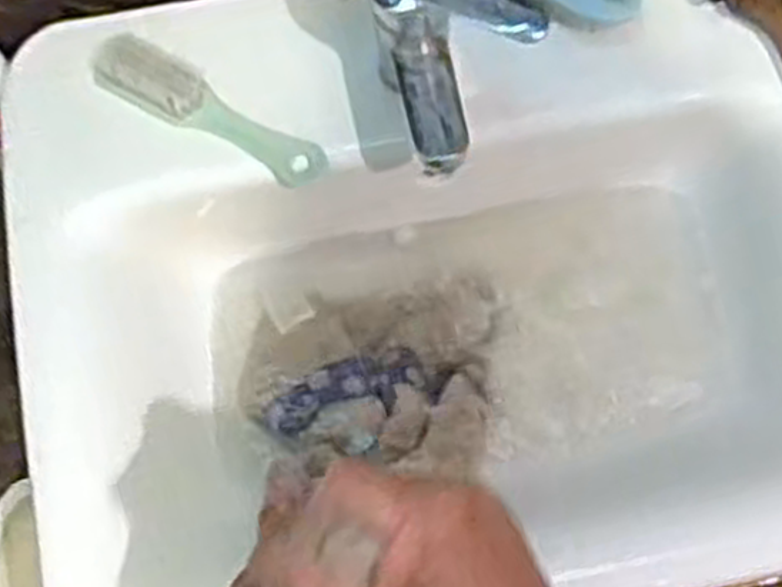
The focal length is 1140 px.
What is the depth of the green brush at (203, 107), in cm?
73.9
